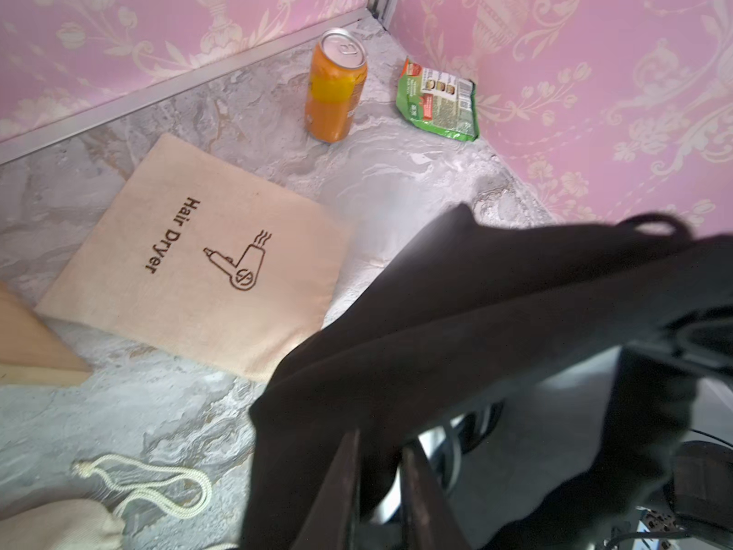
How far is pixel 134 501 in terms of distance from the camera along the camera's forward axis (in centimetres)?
27.3

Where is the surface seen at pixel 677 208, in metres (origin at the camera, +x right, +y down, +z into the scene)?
(0.487, -0.097, 0.457)

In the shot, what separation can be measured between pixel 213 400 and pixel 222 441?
37 mm

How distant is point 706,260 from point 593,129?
0.532 metres

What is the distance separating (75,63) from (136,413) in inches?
13.35

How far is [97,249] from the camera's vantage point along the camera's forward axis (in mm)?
318

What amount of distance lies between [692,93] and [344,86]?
1.479 ft

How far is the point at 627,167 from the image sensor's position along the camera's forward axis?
471 millimetres

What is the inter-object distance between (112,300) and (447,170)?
1.489ft

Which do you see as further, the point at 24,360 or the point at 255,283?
the point at 255,283

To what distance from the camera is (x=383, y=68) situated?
0.516 meters

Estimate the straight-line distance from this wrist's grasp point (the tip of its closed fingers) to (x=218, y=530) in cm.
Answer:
28.2

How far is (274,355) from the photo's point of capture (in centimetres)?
33.5

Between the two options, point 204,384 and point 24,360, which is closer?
point 24,360

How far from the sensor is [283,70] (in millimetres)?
454

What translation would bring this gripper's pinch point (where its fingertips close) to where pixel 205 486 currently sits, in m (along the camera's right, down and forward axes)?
(-0.149, 0.129, 0.192)

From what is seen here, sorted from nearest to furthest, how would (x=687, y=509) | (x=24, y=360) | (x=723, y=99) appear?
(x=24, y=360) → (x=687, y=509) → (x=723, y=99)

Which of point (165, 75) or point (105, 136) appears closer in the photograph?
point (105, 136)

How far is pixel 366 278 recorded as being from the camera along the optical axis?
1.293ft

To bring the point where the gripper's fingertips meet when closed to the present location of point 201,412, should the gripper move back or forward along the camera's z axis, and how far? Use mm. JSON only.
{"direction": "forward", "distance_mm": 209}

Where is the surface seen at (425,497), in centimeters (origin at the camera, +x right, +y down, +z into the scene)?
(1.3, 4.5, 6.7)

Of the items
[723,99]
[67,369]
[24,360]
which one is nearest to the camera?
[24,360]

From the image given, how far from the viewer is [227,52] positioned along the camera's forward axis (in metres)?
0.447

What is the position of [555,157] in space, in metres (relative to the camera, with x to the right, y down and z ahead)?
(0.341, -0.198, 0.538)

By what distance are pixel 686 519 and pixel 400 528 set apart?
0.437 metres

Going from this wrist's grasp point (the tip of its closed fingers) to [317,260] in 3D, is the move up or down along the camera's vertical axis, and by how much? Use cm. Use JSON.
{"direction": "up", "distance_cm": 6.6}

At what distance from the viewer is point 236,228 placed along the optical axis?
1.196 feet
